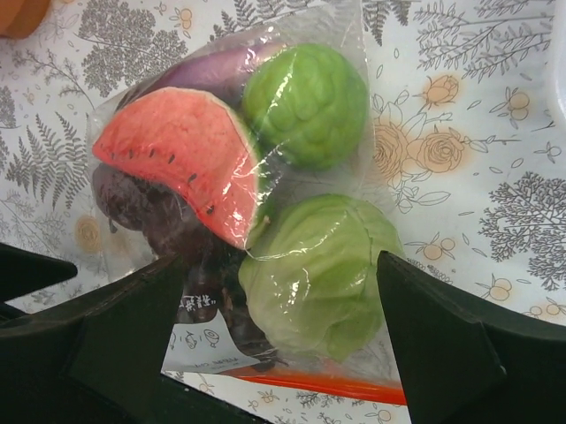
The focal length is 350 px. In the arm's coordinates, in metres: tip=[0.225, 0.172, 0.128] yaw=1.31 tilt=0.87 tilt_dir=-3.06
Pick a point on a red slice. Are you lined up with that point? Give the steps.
Red slice: at (178, 139)
Spot straight below the gripper: (298, 251)
Gap right in the image: about -0.079 m
Gap up in the image: about 0.061 m
Image right, in the arm's axes = (cos(yaw), sin(yaw)) = (cos(1.31), sin(1.31)) = (0.258, 0.966)
Image up, in the arm's axes = (-sin(yaw), cos(yaw)) = (-0.966, 0.258)
Move = gap right * image right + gap up * image up = -0.079 * (0.258, 0.966) + 0.061 * (-0.966, 0.258) = (-0.079, -0.061) m
Target = tip + move = (0.225, 0.172) + (-0.079, -0.061) = (0.146, 0.111) m
Length of the move = sqrt((-0.079)^2 + (-0.061)^2) = 0.100 m
Lined up (within 0.02 m)? 0.100 >= 0.02, so no
